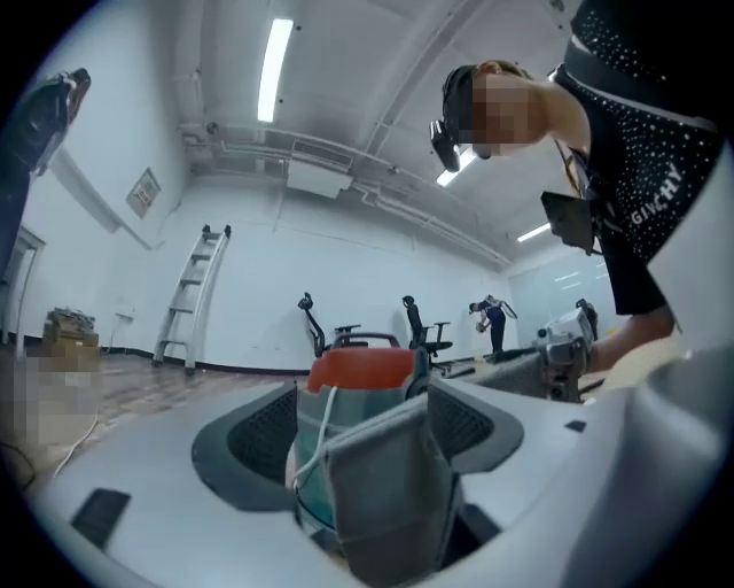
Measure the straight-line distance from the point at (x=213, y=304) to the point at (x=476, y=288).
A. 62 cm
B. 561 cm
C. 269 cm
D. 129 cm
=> B.
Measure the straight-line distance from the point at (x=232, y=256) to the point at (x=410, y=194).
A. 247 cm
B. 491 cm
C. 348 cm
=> C.
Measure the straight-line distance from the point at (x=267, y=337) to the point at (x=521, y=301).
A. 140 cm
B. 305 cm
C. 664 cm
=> C.
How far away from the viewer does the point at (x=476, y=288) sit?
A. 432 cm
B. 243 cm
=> A.
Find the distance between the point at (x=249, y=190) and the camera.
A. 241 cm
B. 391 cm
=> A.
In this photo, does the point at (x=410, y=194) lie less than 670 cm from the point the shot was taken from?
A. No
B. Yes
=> B.
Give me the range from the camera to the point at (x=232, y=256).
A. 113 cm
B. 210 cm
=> B.
